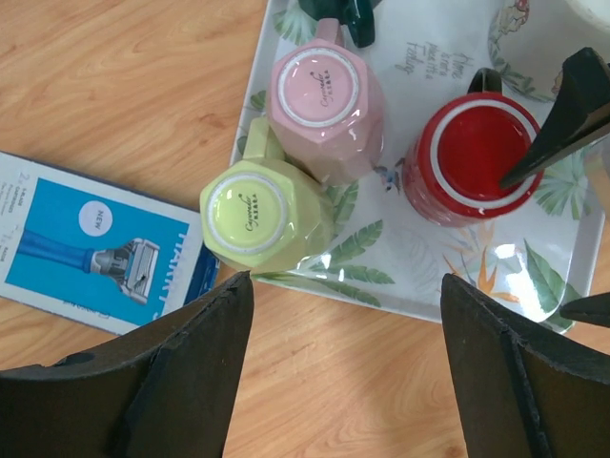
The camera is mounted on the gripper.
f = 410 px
What is the distance between the camera and pixel (339, 167)? Roughly is fine.
Answer:
~29 centimeters
I wonder if pixel (490, 140) is further away from the camera than pixel (373, 165).
Answer:
no
Where along the depth axis is pixel (272, 42), counting from the camera? Roughly is fine.
Answer:
~36 centimeters
